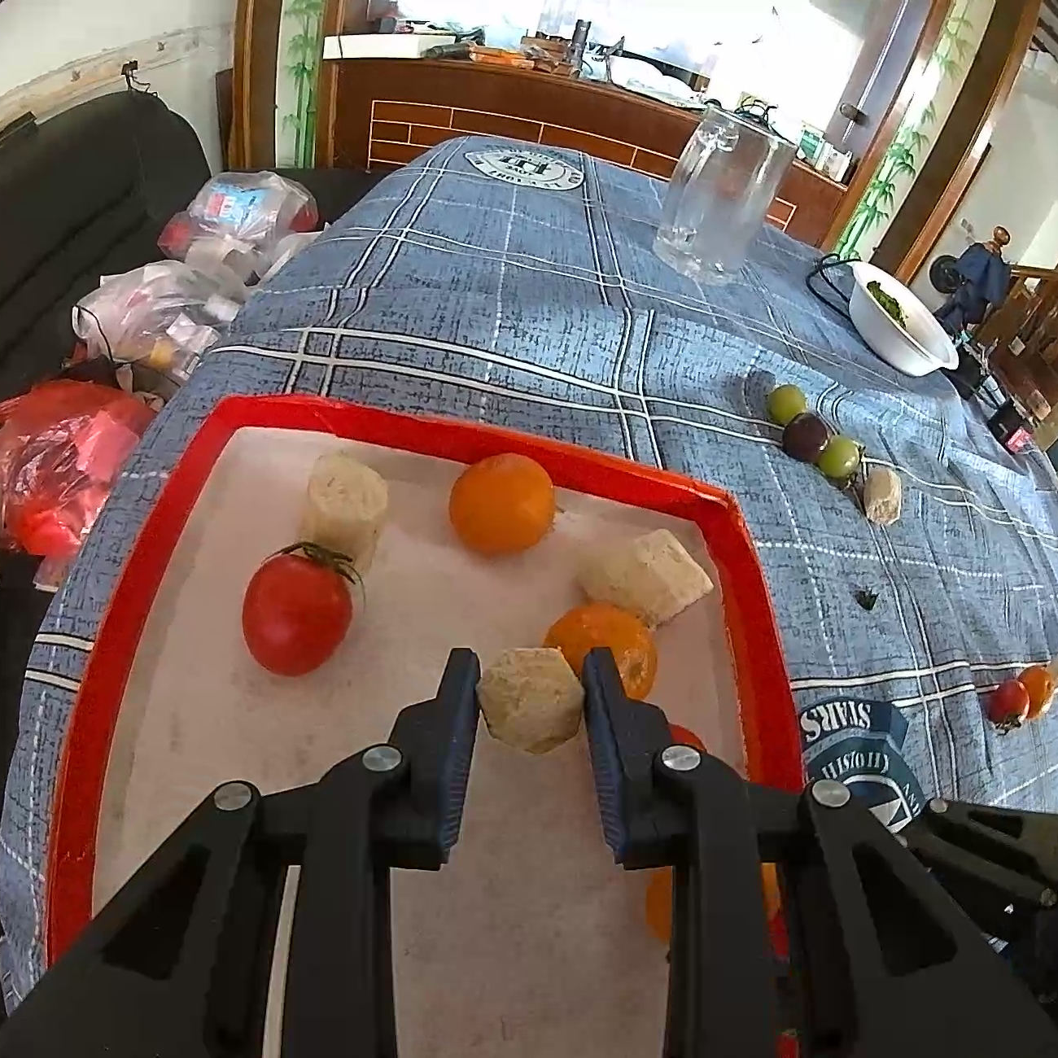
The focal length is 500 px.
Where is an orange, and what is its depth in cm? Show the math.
Pixel: (502, 501)
Opposite edges: (448, 510), (554, 498)
Size in the image = sqrt((554 - 448)^2 + (510 - 498)^2) = 107 px
True size ≈ 3.5 cm
Depth = focal length * true size / size in the image = 500 * 3.5 / 107 = 16.4 cm
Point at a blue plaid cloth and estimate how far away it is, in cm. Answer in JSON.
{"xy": [474, 295], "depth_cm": 23.3}
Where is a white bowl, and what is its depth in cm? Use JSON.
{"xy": [918, 347], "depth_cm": 33.6}
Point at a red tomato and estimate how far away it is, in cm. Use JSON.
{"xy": [299, 596], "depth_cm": 12.1}
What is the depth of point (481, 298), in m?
0.231
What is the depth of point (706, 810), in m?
0.064
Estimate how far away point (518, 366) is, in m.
0.227
